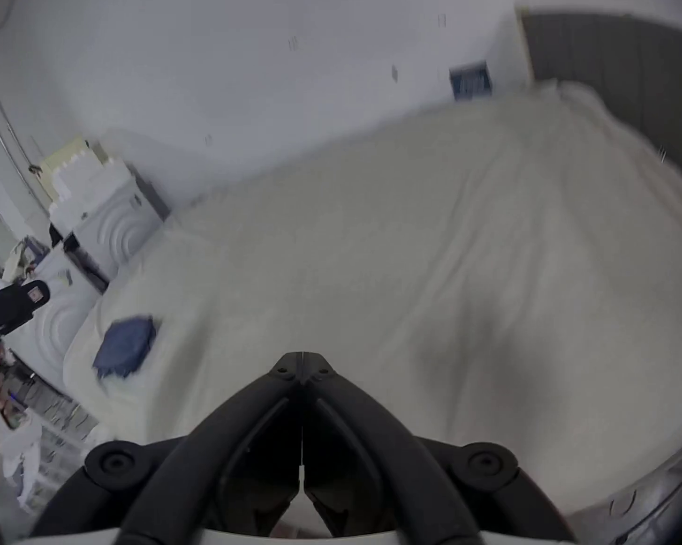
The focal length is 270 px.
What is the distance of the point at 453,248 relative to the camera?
0.41 metres

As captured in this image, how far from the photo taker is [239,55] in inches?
32.99

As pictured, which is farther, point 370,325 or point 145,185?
point 145,185

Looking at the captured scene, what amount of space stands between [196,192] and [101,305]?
0.90 m

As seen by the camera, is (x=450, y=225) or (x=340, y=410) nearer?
(x=340, y=410)

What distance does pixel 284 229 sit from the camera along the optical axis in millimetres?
664

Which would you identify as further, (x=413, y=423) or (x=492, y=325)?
(x=492, y=325)

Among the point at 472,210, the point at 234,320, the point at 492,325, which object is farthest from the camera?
the point at 234,320

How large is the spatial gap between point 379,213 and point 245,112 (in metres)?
0.96

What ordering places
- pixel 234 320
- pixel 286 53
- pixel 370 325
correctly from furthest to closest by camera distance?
pixel 286 53 → pixel 234 320 → pixel 370 325

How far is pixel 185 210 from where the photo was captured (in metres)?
1.24

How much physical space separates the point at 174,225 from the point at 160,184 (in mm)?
569

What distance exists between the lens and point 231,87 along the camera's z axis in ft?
3.11

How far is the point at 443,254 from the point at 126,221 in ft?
5.30

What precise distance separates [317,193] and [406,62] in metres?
0.71

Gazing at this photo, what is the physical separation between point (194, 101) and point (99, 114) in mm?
846

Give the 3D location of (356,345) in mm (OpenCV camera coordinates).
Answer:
(23, 105, 375)

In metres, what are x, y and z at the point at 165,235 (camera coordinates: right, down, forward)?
(-0.829, -0.157, 1.070)

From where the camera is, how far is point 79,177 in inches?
35.76

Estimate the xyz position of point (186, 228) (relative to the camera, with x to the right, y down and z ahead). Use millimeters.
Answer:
(-658, -176, 1000)

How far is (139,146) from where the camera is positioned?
119.7 centimetres

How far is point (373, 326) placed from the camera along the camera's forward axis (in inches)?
15.19

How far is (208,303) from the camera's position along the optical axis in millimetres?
563
